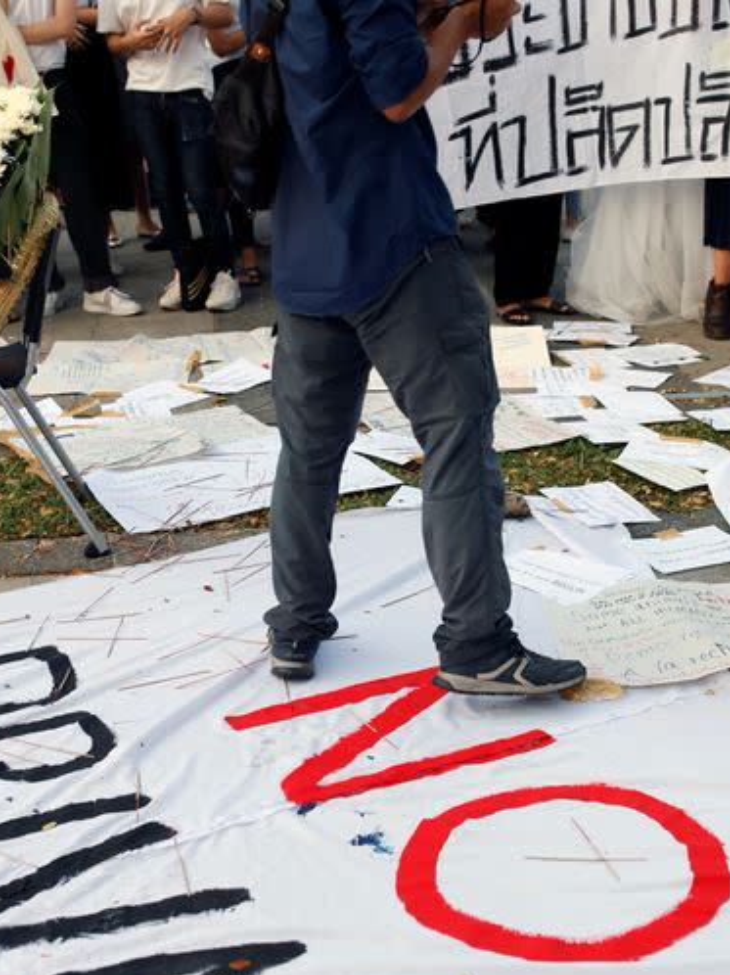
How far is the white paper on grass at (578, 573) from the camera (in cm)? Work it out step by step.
Edge pixels: (511, 554), (617, 586)
True size ≈ 28.2 cm
Size in pixels = √((617 − 511)² + (586 − 554)²) = 111 px
Focal length ≈ 1300 px
Distance = focal length × true size ÷ size in pixels = 1300 × 28.2 ÷ 111 = 330.3 cm
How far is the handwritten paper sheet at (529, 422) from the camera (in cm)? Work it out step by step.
Edge pixels: (494, 432), (577, 432)
True size ≈ 28.7 cm
Size in pixels = 577 − 494 = 83 px
Distance = focal length × true size ÷ size in pixels = 1300 × 28.7 ÷ 83 = 449.5 cm
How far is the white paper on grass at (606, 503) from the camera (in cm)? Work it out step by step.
Edge pixels: (540, 492), (658, 518)
True size ≈ 35.1 cm
Size in pixels = √((658 − 540)² + (518 − 492)²) = 121 px
Distance = focal length × true size ÷ size in pixels = 1300 × 35.1 ÷ 121 = 377.1 cm
